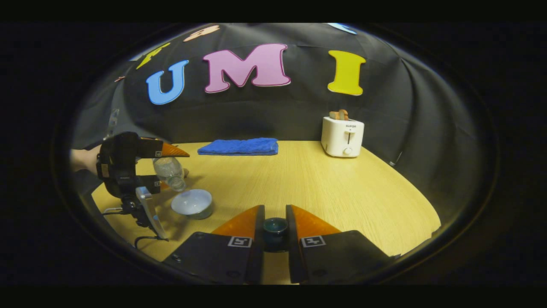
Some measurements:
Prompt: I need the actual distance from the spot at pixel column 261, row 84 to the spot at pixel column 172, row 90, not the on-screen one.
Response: 49.8cm

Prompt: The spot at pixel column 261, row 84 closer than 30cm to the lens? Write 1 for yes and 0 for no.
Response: 0

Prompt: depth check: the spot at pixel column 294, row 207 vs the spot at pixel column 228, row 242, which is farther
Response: The spot at pixel column 294, row 207

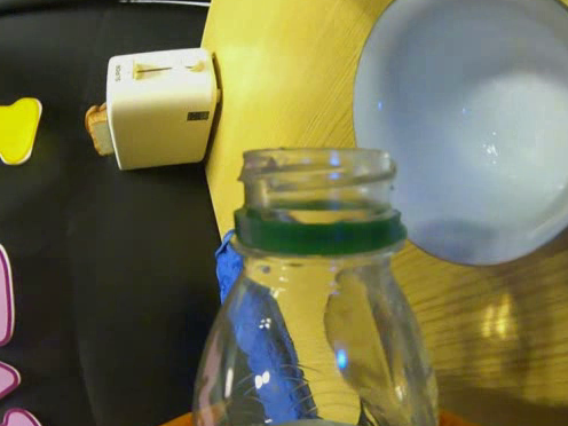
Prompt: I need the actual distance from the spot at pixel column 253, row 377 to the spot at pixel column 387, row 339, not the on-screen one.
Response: 3.2cm

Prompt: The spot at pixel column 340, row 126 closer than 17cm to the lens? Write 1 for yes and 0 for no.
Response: 0

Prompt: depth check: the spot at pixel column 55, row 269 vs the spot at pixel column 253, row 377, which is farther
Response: The spot at pixel column 55, row 269

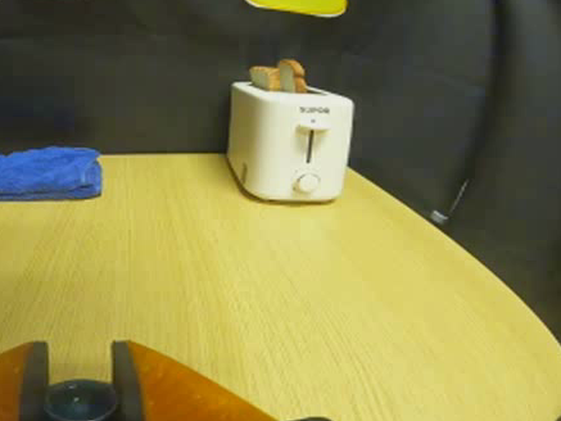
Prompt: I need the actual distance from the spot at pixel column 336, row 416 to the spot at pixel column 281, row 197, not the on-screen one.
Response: 36.9cm

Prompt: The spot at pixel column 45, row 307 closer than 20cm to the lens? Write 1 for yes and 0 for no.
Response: 0

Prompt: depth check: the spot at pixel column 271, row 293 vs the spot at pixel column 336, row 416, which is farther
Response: The spot at pixel column 271, row 293

